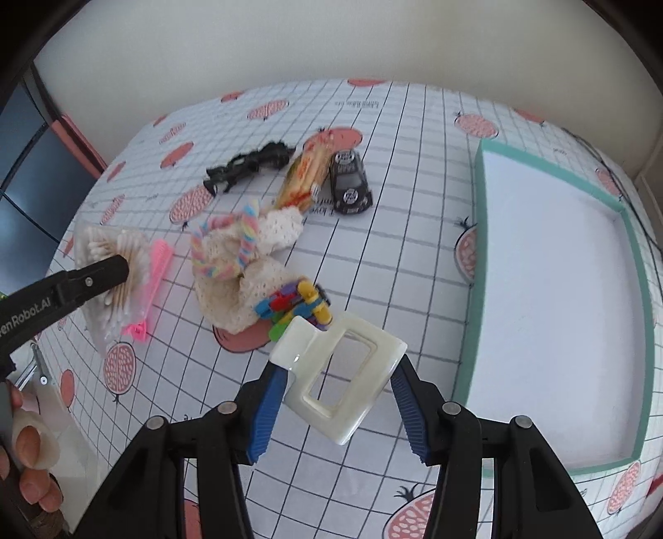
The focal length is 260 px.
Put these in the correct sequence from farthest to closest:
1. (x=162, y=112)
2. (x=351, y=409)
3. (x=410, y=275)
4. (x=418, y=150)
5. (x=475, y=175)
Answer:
1. (x=162, y=112)
2. (x=418, y=150)
3. (x=475, y=175)
4. (x=410, y=275)
5. (x=351, y=409)

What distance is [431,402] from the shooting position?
0.264 feet

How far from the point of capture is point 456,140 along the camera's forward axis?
23.3 centimetres

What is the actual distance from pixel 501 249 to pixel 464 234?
0.03 meters

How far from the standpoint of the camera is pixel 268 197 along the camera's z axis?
23.2cm

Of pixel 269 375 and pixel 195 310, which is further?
pixel 195 310

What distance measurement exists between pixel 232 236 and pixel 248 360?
0.291 feet

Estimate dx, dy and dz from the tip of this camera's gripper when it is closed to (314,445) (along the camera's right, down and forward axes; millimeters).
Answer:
(-15, 63, 14)

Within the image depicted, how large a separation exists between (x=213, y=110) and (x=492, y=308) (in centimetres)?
57.6

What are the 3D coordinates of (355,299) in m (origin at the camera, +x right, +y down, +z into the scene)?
(0.014, 0.005, 0.178)

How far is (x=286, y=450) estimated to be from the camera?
14.4 centimetres

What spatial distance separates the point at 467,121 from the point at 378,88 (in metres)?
0.15

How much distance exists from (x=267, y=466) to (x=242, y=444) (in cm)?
10.7

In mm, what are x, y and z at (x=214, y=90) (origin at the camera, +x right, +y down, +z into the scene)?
(-328, -544, 465)

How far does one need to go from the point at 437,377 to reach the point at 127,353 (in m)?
0.28

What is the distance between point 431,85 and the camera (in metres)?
0.30

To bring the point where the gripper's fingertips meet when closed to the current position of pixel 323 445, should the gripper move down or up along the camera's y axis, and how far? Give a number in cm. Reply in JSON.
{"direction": "down", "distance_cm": 6.1}

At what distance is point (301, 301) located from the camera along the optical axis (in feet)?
0.52

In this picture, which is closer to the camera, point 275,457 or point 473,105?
point 275,457

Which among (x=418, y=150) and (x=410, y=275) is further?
(x=418, y=150)

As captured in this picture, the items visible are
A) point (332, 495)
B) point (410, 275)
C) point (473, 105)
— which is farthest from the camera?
point (473, 105)

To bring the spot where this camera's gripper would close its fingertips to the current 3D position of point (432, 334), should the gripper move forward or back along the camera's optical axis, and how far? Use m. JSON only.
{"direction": "forward", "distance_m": 0.031}

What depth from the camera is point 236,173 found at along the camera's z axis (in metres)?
0.23

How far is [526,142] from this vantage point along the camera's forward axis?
22.5 centimetres

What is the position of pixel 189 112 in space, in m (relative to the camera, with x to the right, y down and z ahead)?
(-0.345, -0.424, 0.415)

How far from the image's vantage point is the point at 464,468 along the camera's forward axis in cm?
4.9

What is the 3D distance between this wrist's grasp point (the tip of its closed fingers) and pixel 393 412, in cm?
5.5
